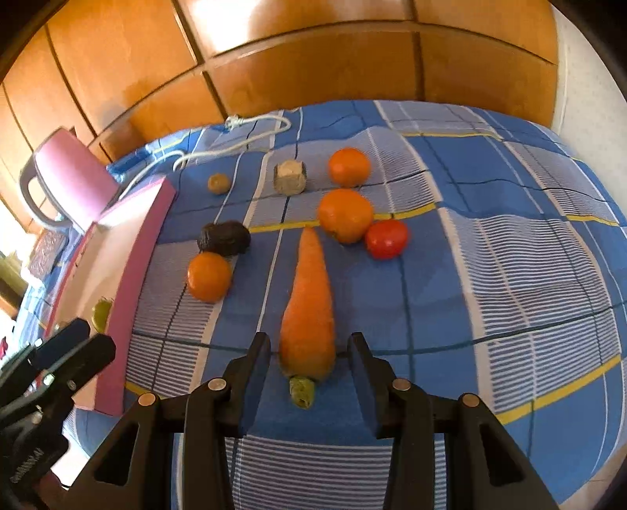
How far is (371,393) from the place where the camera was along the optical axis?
7.2 cm

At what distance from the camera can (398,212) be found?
18.1 centimetres

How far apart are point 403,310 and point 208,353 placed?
12.8 cm

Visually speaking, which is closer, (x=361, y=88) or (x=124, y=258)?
(x=124, y=258)

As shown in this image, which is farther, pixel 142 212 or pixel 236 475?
pixel 142 212

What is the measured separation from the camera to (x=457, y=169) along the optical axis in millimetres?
199

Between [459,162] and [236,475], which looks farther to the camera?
[459,162]

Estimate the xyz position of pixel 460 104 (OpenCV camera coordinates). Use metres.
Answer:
(0.301, -0.334, 0.315)

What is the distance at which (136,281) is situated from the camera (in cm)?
19.0

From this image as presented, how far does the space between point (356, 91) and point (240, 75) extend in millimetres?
219

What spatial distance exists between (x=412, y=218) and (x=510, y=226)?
93 mm

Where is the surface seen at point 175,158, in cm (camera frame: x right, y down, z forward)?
(-26.3, -22.9, 38.8)

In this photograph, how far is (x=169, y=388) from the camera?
134 millimetres

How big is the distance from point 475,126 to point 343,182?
256 millimetres

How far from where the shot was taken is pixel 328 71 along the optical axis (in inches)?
12.40

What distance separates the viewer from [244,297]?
0.168 metres

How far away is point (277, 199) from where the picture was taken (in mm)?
229
